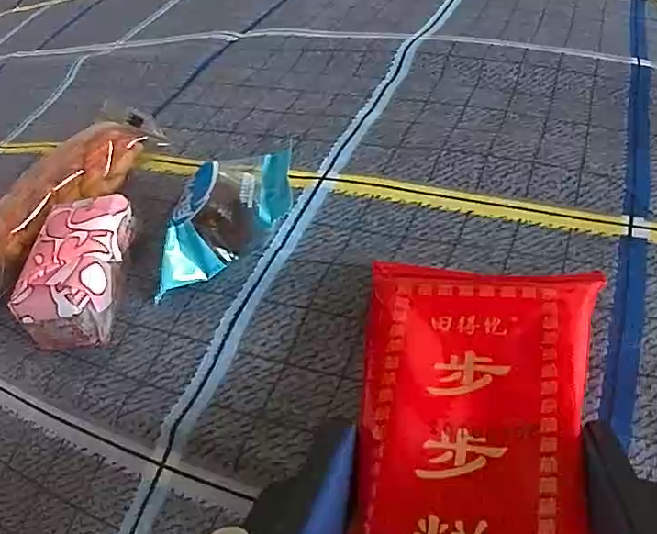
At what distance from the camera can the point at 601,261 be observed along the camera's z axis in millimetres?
149

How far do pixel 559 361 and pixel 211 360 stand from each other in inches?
3.60

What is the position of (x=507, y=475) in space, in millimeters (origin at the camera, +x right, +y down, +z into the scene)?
(34, 41, 100)

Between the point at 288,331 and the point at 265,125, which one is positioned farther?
the point at 265,125

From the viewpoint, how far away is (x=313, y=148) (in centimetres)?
20.9

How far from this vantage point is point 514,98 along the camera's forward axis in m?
0.211

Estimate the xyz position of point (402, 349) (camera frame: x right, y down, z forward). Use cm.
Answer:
(1.7, 1.9, 12.7)

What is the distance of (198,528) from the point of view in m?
0.121

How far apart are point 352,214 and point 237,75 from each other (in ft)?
0.401

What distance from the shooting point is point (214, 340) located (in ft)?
0.516

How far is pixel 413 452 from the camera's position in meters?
0.110

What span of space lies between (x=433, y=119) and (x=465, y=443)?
0.137m

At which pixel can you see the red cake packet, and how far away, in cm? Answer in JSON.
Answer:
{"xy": [483, 465], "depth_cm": 10.3}

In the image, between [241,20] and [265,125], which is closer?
[265,125]

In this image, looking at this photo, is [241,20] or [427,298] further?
[241,20]

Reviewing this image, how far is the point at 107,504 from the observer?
129 mm

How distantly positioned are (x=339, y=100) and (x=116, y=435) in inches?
6.12

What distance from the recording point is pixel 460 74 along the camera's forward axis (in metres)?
0.229
